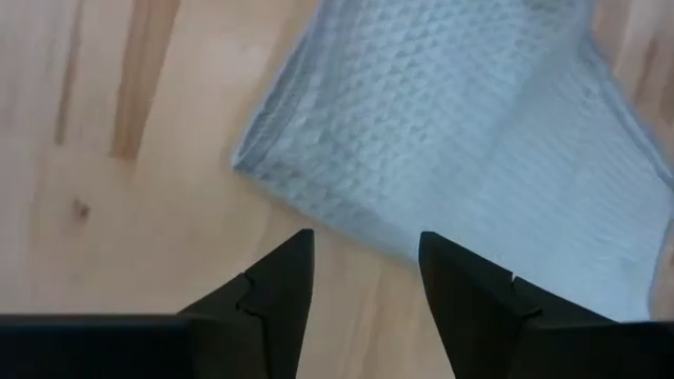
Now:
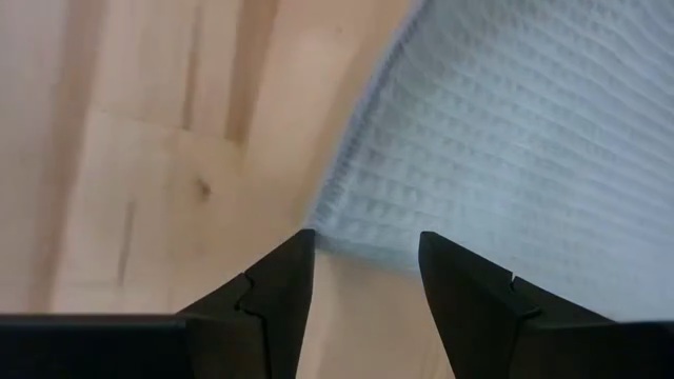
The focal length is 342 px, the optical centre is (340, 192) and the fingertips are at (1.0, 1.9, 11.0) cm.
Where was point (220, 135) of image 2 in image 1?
[104, 152]
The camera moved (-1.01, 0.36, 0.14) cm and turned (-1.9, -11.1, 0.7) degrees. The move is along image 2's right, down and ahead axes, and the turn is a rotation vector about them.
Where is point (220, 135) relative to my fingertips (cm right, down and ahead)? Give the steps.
Match in image 1: (104, 152)
Lens distortion: small
With the camera's turn undone = (104, 152) rotated by (1.9, 11.1, -0.7) degrees = (190, 147)
Disparity in x = 190 − 220 = -30 px
Pixels from centre = 190 − 340 = -150 px
Depth = (focal length × move right − pixels from centre × move ahead) / disparity = (342 × (-1.01) − (-150) × 0.14) / (-30) = (-345.42 − (-21)) / (-30) = -324.42 / (-30) = 10.8 cm
Right of the camera = (x − centre x) × depth / focal length = (220 − 340) × 10.8 / 342 = -3.8 cm
Down from the camera = (y − centre y) × depth / focal length = (135 − 192) × 10.8 / 342 = -1.8 cm
Offset = (right, down, depth) − fingertips = (-3.8, -1.8, 10.8) − (1.0, 1.9, 11.0) = (-4.8, -3.7, -0.2) cm
Is that point where the fingertips would close? no
